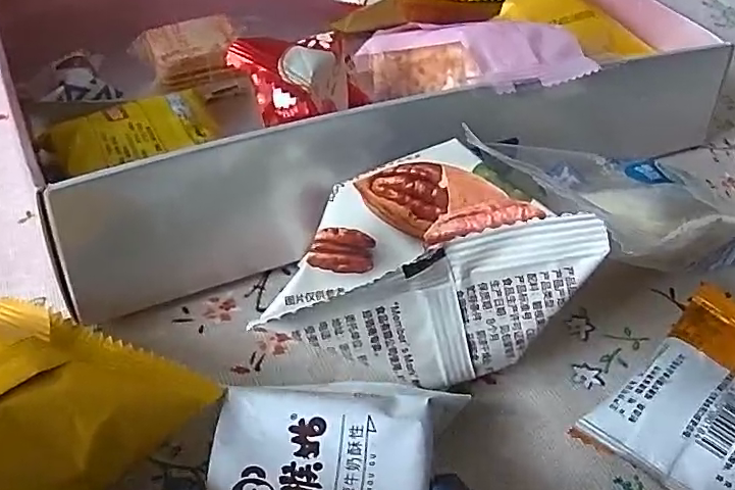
(1) Using only one horizontal arrow key, which one, right or left, walks a crosshair from the pecan-print packet at [442, 280] onto the orange-and-white packet at [704, 413]?
a) left
b) right
Solution: b
(2) After turning this image 90 degrees to the right, is the orange-and-white packet at [704, 413] in the bottom or top half?
a) bottom
b) top
Solution: a
